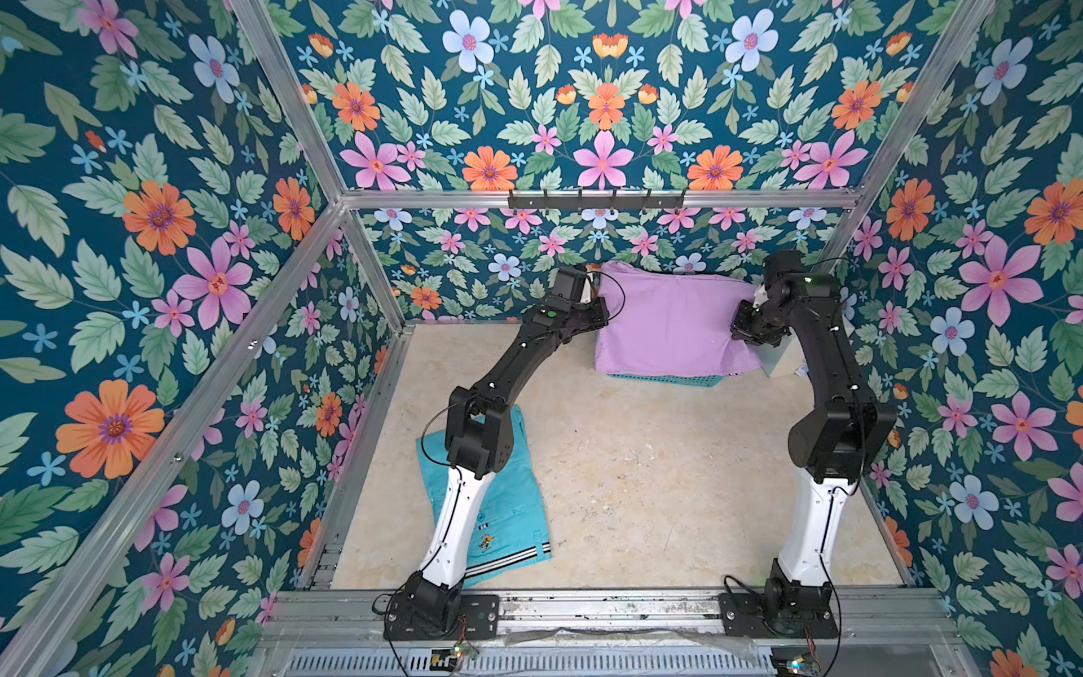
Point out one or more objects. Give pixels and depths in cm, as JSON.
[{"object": "black hook rail", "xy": [546, 202], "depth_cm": 94.3}]
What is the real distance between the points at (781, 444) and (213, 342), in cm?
114.6
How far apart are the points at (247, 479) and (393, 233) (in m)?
0.62
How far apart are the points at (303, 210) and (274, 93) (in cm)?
20.8
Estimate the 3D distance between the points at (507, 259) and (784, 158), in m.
0.69
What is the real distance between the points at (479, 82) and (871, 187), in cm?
85.8
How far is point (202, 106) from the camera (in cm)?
64.3
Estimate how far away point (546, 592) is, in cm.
79.3
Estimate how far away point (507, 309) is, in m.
1.24
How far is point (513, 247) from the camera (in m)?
1.08
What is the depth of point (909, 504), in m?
0.85
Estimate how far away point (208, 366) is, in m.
0.64
